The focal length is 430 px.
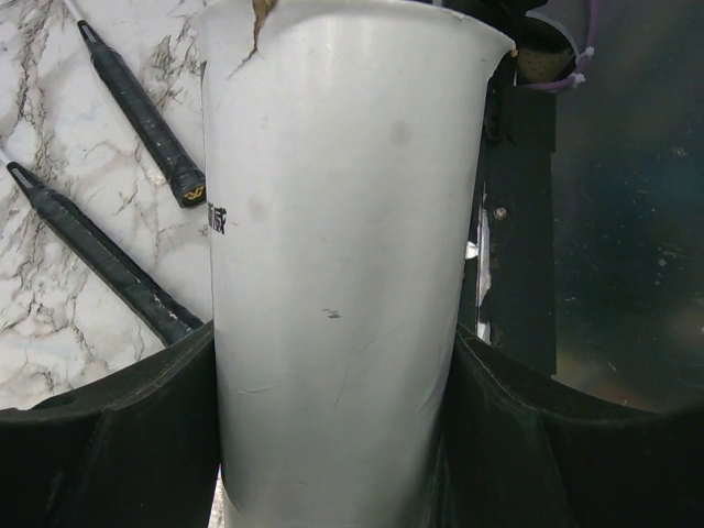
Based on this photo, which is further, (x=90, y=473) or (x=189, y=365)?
(x=189, y=365)

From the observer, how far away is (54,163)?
1.146ft

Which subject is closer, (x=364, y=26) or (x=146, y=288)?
(x=364, y=26)

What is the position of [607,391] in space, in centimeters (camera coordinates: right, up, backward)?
(19.2, -9.2, -32.3)

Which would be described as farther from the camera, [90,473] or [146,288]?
[146,288]

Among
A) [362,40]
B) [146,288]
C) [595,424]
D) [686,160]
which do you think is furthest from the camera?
[686,160]

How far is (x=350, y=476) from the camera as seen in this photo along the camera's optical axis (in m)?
0.094

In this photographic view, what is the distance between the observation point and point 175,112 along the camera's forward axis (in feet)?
1.224

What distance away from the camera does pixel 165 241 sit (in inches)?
13.21

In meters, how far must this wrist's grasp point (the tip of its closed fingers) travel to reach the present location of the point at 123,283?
0.216

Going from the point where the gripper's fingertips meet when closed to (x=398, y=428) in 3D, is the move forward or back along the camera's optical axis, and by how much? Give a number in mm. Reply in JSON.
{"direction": "back", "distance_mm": 55}

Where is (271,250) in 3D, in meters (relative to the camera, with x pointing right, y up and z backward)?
(-0.016, 0.004, -0.081)

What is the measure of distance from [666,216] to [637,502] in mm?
417

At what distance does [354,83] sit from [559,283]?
0.327 metres

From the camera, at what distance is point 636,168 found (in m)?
0.390

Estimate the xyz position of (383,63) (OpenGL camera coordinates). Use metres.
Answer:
(0.005, 0.033, -0.069)

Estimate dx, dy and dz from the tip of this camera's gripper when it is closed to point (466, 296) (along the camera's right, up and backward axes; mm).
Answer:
(95, -3, -191)

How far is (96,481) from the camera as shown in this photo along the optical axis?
6.4 cm

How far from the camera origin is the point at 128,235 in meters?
0.335

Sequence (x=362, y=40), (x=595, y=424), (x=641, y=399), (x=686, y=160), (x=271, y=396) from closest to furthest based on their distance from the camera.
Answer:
(x=595, y=424), (x=362, y=40), (x=271, y=396), (x=641, y=399), (x=686, y=160)

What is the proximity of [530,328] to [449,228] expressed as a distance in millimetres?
280

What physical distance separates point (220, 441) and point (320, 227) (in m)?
0.072

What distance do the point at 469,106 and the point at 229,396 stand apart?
8.1 centimetres

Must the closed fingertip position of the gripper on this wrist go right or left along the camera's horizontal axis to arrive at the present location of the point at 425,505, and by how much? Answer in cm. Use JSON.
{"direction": "right", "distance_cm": 2.5}

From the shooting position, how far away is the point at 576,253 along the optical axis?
0.358m

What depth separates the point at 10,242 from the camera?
326 mm

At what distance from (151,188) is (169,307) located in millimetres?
113
